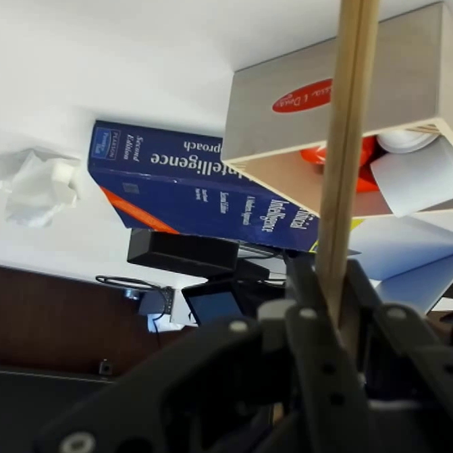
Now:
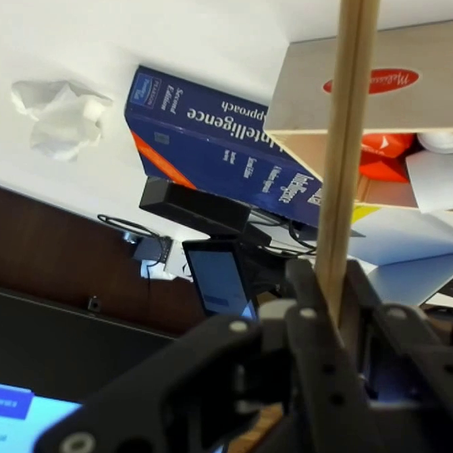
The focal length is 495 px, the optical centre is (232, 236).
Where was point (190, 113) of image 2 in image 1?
[154, 158]
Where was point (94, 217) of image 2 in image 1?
[93, 280]
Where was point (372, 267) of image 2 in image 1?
[376, 282]
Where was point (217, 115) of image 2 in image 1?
[181, 156]
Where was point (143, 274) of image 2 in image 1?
[151, 328]
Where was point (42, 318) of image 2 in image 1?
[54, 391]
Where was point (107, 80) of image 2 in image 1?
[69, 141]
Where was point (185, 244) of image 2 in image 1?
[184, 291]
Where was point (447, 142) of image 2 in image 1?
[407, 140]
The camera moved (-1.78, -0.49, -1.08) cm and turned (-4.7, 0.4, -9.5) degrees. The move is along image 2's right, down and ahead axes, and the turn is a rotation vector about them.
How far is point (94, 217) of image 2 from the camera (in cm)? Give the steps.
Same point in image 1: (93, 280)
Lens distortion: small
Without the rotation = (93, 280) rotated by (4.7, -0.4, 9.5) degrees = (88, 216)
Disparity in x = 88 - 94 = -6 px, too small to triangulate
Estimated depth ~ 150.6 cm
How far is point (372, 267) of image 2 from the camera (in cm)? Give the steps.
Same point in image 1: (376, 282)
Lens distortion: small
Without the rotation = (376, 282) rotated by (4.7, -0.4, 9.5) degrees = (365, 264)
Disparity in x = 365 - 372 = -7 px, too small to triangulate
Estimated depth ~ 97.1 cm
